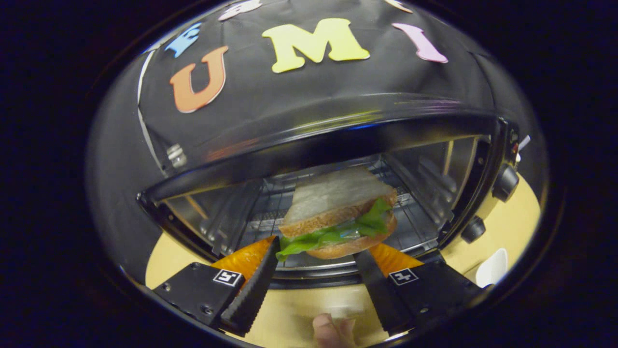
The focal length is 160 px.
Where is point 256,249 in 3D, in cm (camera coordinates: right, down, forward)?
(-4.6, 6.9, 11.3)

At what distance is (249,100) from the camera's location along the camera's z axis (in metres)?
0.423

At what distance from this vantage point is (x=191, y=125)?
41.9 centimetres

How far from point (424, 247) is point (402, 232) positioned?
0.039 meters

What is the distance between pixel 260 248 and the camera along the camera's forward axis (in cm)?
11.6

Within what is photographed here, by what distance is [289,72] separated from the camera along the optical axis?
0.379m

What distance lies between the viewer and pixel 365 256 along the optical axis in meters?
0.103

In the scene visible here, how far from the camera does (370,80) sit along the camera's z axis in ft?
1.223

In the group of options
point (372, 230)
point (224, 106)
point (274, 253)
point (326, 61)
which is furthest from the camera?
point (224, 106)

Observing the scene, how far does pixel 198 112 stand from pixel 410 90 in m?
0.763

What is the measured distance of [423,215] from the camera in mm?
155

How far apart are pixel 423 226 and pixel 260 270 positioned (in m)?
0.185

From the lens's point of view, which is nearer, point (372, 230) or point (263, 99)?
point (372, 230)

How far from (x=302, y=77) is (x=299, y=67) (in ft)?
0.142

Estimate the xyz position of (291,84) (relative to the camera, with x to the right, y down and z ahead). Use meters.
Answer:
(-0.059, -0.334, 0.402)

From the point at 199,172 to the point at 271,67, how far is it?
496 millimetres

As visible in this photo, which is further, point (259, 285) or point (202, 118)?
point (202, 118)

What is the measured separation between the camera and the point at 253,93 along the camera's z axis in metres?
0.412

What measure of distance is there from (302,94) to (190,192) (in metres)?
0.456

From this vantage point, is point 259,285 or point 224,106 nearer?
point 259,285

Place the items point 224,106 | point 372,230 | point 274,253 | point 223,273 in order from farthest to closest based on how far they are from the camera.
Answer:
point 224,106 → point 274,253 → point 372,230 → point 223,273

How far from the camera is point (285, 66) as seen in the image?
14.39 inches

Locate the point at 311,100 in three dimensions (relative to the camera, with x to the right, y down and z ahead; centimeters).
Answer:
(0.3, -27.2, 42.8)
